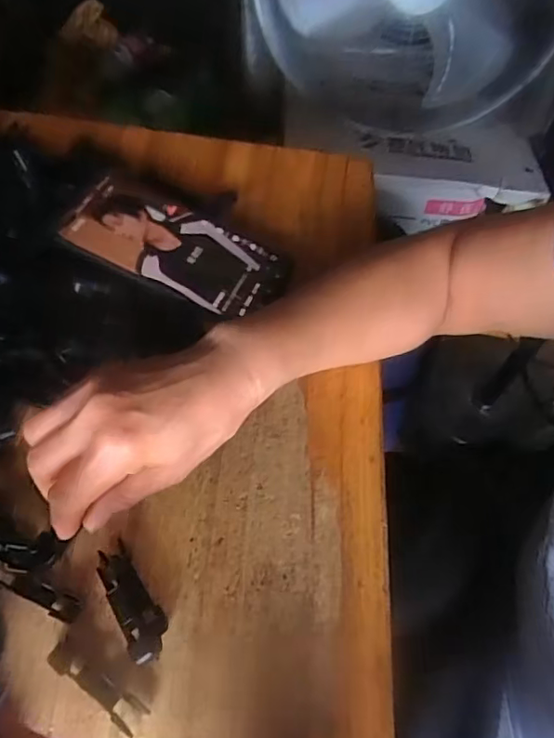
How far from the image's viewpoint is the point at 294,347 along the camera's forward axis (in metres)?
0.315

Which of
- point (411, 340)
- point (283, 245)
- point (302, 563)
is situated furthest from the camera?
point (283, 245)

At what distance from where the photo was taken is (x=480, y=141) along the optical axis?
916 mm

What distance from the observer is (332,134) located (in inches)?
35.61

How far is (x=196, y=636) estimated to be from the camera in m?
0.291

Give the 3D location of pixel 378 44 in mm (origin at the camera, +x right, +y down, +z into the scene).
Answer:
(165, -528, 913)

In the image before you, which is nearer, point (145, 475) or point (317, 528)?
point (145, 475)

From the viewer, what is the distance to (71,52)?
1.161 metres

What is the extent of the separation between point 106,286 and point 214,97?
0.750m

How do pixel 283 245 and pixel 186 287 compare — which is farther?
pixel 283 245

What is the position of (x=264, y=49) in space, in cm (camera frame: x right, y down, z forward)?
(-2.1, -52.4, 92.2)

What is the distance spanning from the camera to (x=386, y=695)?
283 millimetres

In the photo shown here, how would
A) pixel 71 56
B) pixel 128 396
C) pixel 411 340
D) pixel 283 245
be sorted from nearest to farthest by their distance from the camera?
pixel 128 396 < pixel 411 340 < pixel 283 245 < pixel 71 56

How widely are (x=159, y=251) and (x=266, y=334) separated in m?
0.137

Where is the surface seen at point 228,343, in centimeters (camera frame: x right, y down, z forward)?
(-2.6, -1.4, 30.3)

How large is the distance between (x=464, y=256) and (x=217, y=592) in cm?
24.8

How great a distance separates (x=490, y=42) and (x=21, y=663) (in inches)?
41.79

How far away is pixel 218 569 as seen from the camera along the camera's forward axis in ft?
1.017

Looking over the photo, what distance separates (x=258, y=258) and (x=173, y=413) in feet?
0.590

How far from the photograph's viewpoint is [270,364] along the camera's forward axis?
30.6 centimetres

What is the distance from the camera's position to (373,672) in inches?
11.34

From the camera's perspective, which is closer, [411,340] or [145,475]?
[145,475]

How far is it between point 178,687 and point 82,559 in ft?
0.271
